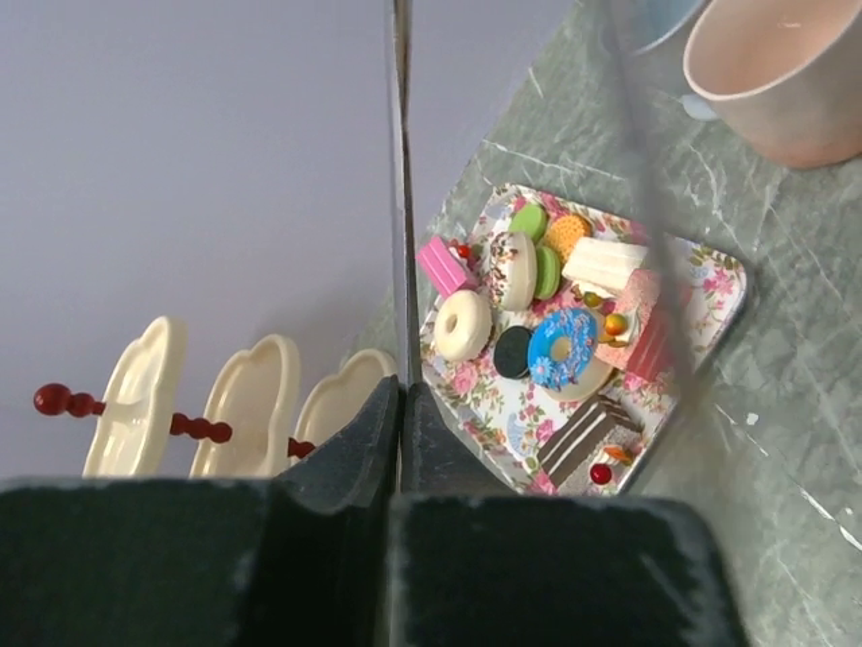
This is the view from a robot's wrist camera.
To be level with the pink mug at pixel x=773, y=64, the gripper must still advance 24.8 centimetres.
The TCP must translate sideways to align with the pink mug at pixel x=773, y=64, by 21.3 centimetres to the right.
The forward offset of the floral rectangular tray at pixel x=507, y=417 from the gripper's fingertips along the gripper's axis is 14.6 centimetres.
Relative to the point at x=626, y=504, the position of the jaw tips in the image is higher.
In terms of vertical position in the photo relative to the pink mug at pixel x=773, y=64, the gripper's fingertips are further down.
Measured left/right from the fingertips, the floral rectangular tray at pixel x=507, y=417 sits 7.0 centimetres to the right.
